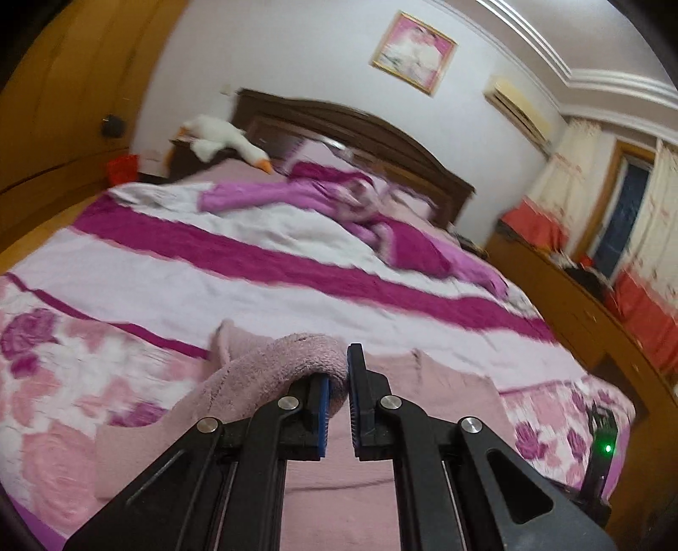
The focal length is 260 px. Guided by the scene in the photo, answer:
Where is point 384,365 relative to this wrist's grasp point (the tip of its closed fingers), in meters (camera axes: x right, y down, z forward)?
(0.070, 0.091, 0.260)

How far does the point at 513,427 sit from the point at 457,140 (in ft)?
7.269

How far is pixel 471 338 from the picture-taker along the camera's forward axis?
22.23 inches

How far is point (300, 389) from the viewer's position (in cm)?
8.6

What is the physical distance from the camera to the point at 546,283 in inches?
62.47

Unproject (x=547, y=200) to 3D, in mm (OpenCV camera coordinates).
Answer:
(2018, -815, 1838)

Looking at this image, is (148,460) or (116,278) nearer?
(148,460)

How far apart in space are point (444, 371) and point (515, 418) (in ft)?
0.625

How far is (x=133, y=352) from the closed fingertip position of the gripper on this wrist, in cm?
25.9

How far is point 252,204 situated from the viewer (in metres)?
0.667

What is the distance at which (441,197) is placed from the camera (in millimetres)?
1999

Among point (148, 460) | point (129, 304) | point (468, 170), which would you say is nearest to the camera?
point (148, 460)

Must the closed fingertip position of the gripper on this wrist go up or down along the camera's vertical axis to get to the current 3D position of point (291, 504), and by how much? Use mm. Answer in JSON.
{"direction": "down", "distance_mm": 157}

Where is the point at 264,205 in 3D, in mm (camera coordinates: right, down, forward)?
(-206, -218, 675)

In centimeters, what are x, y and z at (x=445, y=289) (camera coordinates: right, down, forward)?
(34.0, 1.6, 79.1)

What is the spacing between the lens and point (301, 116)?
161.0 cm

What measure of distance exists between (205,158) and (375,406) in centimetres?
177.5

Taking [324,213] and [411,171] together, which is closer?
[324,213]

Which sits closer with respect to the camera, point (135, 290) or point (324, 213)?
point (135, 290)

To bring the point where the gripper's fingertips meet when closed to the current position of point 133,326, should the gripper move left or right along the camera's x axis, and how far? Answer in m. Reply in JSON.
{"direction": "left", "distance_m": 0.247}

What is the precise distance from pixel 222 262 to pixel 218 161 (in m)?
1.346

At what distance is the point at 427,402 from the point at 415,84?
2.204m

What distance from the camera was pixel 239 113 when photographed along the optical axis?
1.539m

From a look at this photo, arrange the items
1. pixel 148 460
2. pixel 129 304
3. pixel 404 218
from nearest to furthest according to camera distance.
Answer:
pixel 148 460
pixel 129 304
pixel 404 218

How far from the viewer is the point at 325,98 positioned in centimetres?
159.5

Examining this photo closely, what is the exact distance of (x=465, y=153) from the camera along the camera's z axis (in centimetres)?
188.7

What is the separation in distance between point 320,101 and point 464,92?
1249 mm
